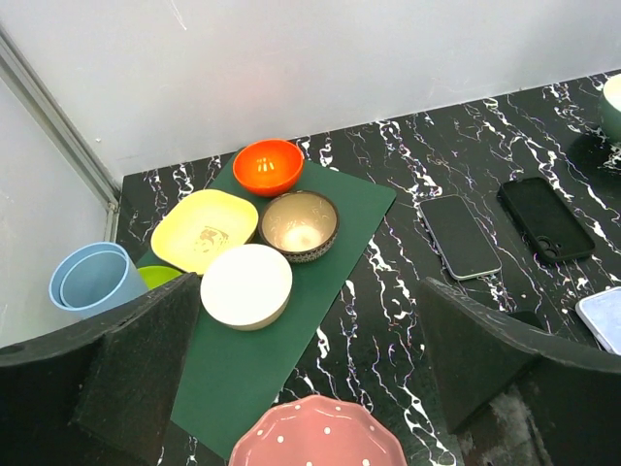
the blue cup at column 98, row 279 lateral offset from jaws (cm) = left: 25.6
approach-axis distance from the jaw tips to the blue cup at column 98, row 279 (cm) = 17.0
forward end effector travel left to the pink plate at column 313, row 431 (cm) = 2.2
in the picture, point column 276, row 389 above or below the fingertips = below
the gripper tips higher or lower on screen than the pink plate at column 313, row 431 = higher
